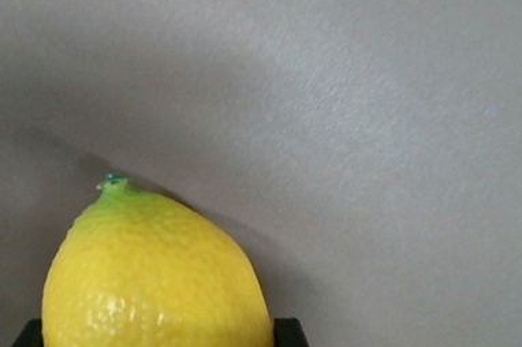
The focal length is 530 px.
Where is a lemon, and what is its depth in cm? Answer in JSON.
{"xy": [159, 324], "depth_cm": 12.3}
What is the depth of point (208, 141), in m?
0.167
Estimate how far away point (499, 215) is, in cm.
17.1
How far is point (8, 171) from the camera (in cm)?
16.7
